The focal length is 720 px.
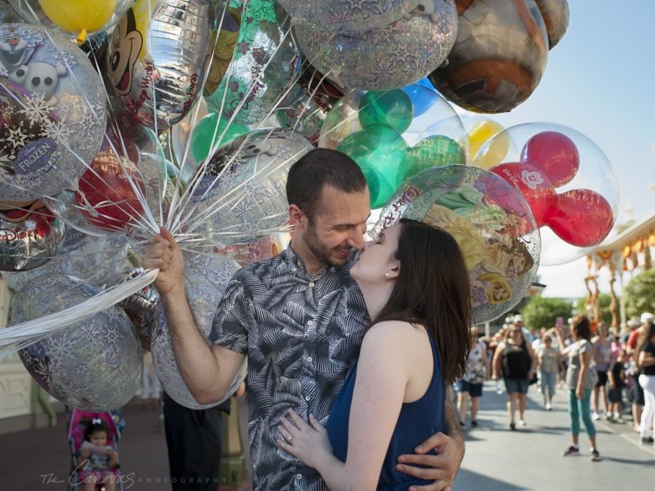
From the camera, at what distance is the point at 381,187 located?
3650 mm

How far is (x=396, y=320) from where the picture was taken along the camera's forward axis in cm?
197

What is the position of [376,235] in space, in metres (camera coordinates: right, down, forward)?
(0.22, -0.05, 3.24)

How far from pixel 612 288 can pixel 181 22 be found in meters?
40.3

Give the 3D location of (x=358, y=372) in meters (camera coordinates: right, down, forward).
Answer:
(0.08, 0.34, 1.92)

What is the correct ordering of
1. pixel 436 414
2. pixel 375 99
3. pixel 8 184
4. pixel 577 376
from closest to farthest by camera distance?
pixel 436 414 → pixel 8 184 → pixel 375 99 → pixel 577 376

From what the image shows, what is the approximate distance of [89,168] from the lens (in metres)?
2.76

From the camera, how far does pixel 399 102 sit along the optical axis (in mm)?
3709

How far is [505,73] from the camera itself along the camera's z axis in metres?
3.52

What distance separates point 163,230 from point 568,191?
7.34 ft

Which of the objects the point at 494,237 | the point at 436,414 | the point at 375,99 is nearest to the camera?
the point at 436,414

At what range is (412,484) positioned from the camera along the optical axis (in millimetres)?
2074

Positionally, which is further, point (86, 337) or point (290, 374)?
point (86, 337)

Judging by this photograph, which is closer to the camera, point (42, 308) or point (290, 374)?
point (290, 374)

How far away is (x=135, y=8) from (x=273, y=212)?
1.02 meters

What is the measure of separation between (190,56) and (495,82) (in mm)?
1522

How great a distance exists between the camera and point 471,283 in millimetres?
3030

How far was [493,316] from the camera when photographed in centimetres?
325

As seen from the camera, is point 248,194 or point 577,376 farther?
point 577,376

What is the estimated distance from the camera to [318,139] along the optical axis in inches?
149

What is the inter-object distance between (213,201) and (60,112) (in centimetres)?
79

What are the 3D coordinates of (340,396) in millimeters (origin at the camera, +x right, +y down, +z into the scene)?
(36, 436, 2068)

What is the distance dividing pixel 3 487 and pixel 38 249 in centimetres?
549
